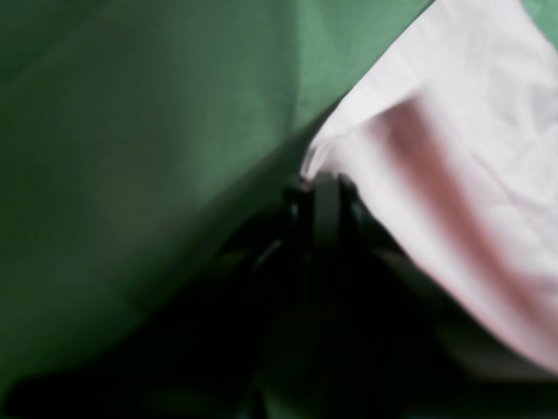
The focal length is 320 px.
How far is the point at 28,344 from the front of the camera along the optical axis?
170 millimetres

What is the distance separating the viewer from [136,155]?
7.51 inches

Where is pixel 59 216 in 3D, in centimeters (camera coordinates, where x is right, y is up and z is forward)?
(-11.4, -0.4, 17.8)

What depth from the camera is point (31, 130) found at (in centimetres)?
17.7

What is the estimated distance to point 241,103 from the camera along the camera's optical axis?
0.688 feet

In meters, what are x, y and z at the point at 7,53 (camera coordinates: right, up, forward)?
(-0.139, 0.081, 0.177)

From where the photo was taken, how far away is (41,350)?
17.1 centimetres

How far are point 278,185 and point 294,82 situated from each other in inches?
2.90

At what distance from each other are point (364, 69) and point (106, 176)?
19.1 cm

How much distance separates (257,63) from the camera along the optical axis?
0.214 meters

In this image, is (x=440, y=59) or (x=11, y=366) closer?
(x=11, y=366)

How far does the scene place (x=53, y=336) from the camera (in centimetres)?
17.3

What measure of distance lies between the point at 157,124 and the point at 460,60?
246mm

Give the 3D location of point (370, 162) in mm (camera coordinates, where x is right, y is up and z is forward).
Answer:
(68, 35, 228)

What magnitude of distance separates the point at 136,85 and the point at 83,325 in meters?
0.135

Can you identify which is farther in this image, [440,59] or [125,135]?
[440,59]

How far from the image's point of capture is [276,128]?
0.707 ft

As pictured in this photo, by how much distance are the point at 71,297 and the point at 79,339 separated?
0.074ft

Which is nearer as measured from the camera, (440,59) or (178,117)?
(178,117)

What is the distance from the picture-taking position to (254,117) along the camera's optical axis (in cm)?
21.2

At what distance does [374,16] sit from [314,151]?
12.4 centimetres
